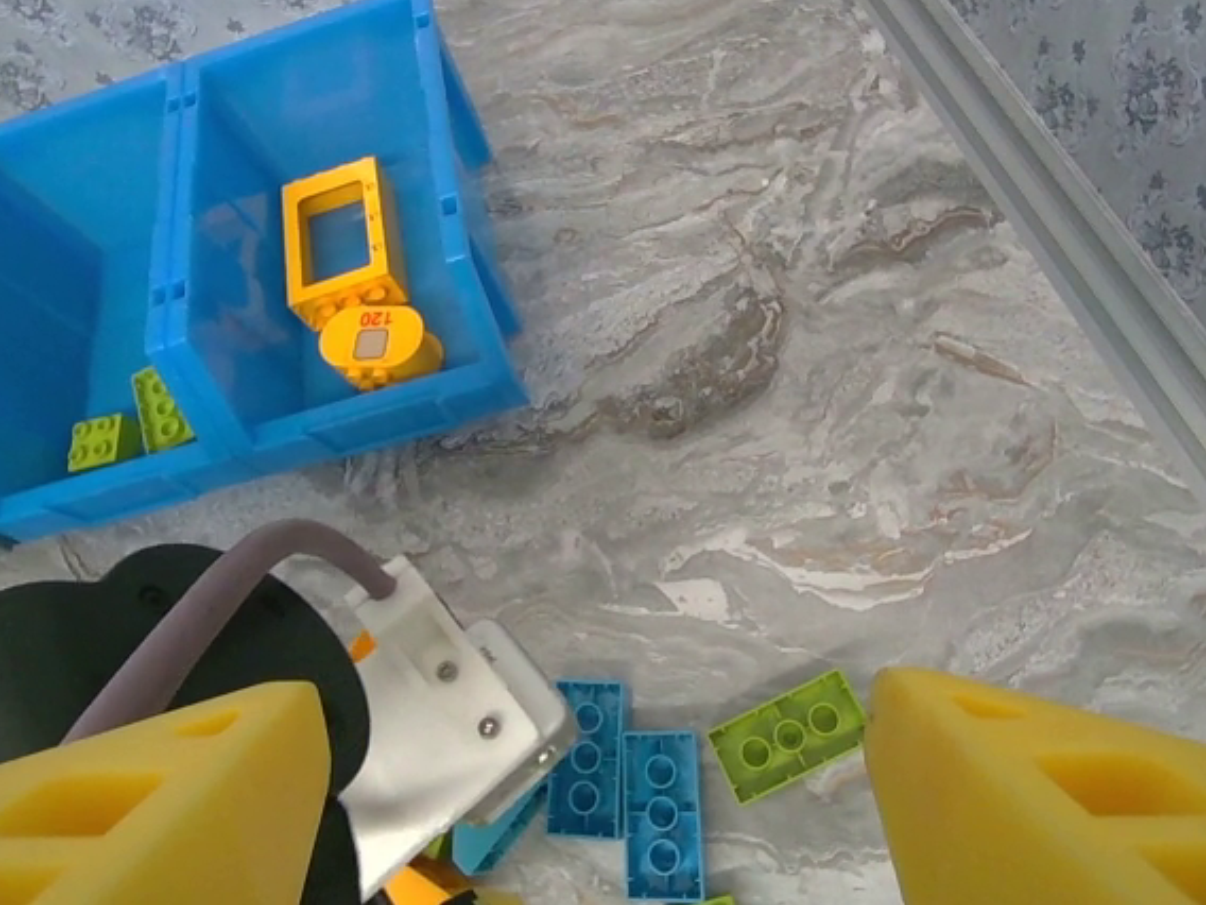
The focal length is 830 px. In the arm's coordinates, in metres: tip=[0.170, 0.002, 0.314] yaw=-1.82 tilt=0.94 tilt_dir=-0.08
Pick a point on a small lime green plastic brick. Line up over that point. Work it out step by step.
Small lime green plastic brick: at (810, 727)
Spot straight below the gripper: (750, 795)
Error right in the image ≈ 0.027 m
Error up in the image ≈ 0.024 m
Image right, in the arm's axes = (cos(yaw), sin(yaw)) = (cos(-1.82), sin(-1.82)) = (-0.247, -0.969)
Image up, in the arm's axes = (-sin(yaw), cos(yaw)) = (0.969, -0.247)
Move = error right * image right + error up * image up = 0.027 * (-0.247, -0.969) + 0.024 * (0.969, -0.247) = (0.017, -0.032) m
New position = tip + move = (0.170, 0.002) + (0.017, -0.032) = (0.187, -0.030) m
Length of the move = sqrt(0.017^2 + (-0.032)^2) = 0.036 m
Lined up to begin with (within 0.02 m)? 0.036 >= 0.02, so no
